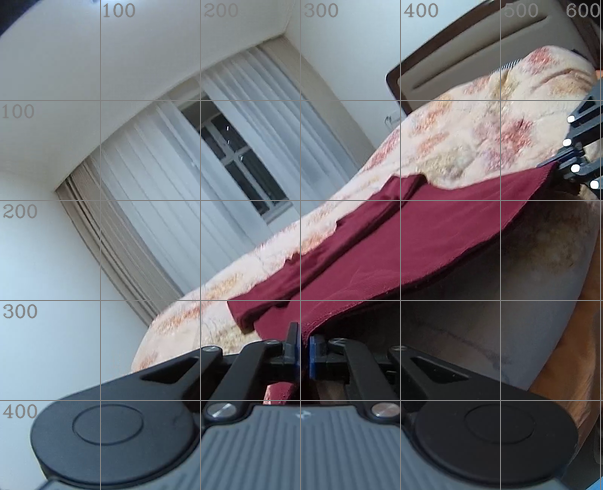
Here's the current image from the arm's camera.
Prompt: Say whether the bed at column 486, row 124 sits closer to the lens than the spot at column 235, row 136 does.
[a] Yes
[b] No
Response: [a]

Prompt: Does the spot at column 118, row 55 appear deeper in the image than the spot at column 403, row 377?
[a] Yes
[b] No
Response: [a]

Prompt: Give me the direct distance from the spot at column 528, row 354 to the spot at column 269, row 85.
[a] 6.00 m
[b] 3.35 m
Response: [b]

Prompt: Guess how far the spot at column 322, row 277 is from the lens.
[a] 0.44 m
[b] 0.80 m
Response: [a]

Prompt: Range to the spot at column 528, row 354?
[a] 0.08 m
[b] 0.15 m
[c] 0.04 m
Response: [b]

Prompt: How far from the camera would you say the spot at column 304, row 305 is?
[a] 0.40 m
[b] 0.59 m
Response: [a]

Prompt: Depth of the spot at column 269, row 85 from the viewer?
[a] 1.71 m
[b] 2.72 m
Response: [b]

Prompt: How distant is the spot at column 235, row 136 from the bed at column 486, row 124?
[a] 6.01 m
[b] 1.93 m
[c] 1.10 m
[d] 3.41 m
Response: [d]

